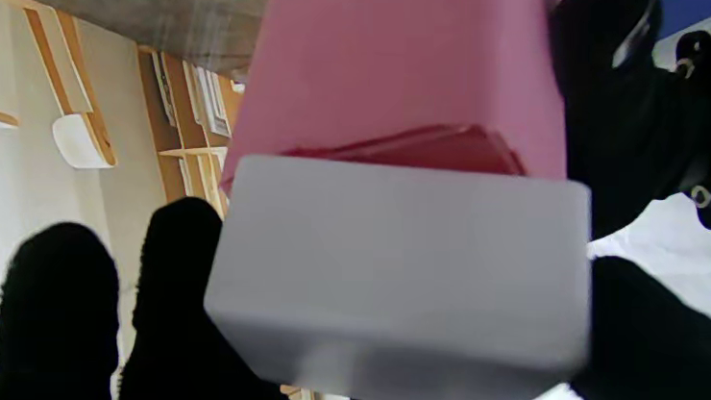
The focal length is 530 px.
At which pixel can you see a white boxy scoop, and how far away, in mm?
(404, 287), 81 mm

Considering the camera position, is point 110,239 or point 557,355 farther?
point 110,239

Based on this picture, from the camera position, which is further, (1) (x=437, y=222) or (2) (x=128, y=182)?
(2) (x=128, y=182)

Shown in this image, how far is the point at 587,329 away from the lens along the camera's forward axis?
7.9 centimetres

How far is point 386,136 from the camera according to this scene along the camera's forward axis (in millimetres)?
94

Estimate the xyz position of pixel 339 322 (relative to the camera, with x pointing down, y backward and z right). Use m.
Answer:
(0.019, -0.080, -0.003)

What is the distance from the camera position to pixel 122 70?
0.475 metres

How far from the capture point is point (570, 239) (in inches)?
3.29

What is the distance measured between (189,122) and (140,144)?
77 millimetres

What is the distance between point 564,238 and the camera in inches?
3.29

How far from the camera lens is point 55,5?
1.400ft

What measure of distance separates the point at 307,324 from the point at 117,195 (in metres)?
0.384

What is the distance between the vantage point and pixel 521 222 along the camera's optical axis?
8.4 centimetres

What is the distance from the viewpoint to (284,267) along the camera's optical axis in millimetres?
84

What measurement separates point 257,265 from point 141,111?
44.2 cm

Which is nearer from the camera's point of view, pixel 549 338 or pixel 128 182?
pixel 549 338

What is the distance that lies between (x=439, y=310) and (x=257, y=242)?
0.031 metres

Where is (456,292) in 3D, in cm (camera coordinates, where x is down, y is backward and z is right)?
(1.4, -8.0, 1.5)
